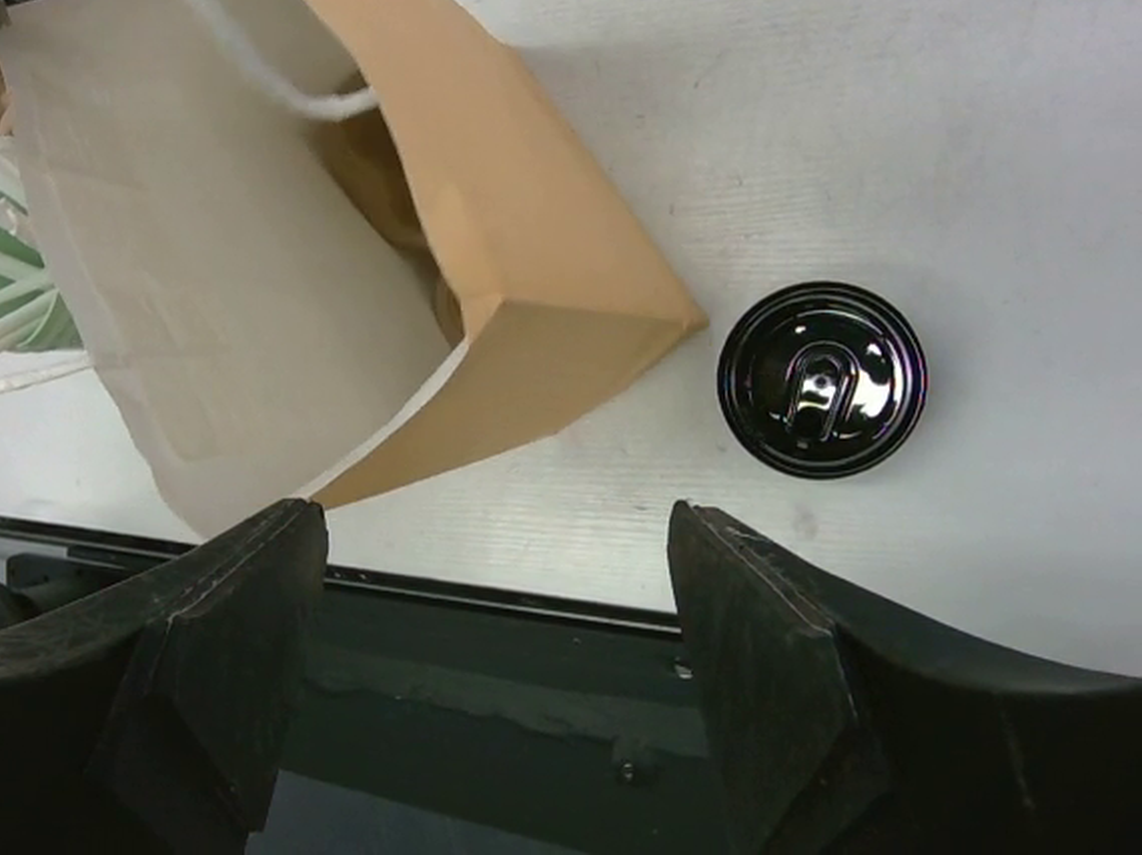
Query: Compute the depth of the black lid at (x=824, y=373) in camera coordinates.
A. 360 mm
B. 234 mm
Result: A. 360 mm
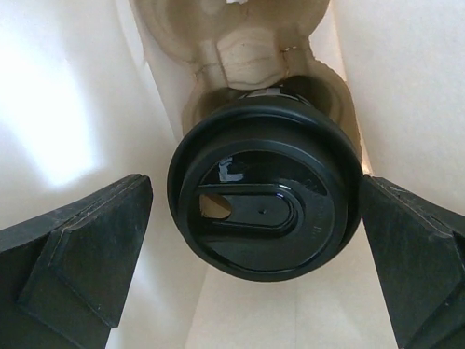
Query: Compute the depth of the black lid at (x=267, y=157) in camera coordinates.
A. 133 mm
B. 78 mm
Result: A. 133 mm
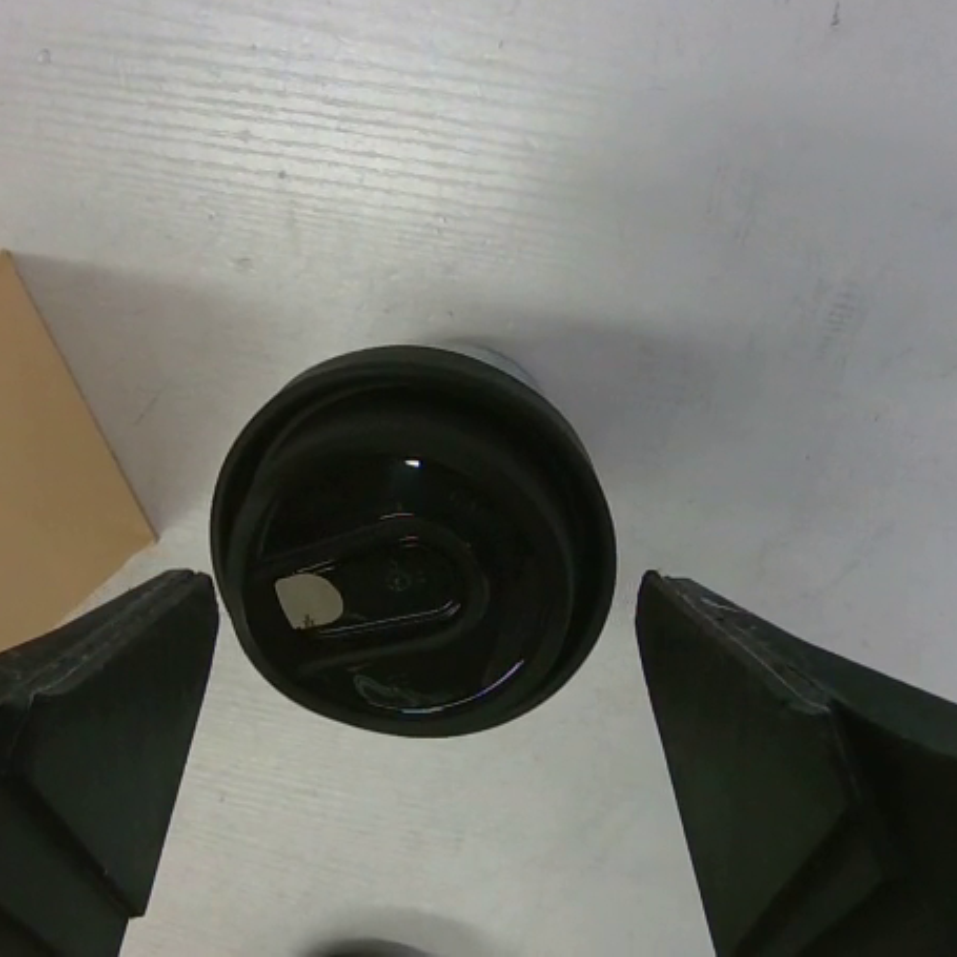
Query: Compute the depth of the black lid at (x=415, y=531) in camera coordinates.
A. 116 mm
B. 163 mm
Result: B. 163 mm
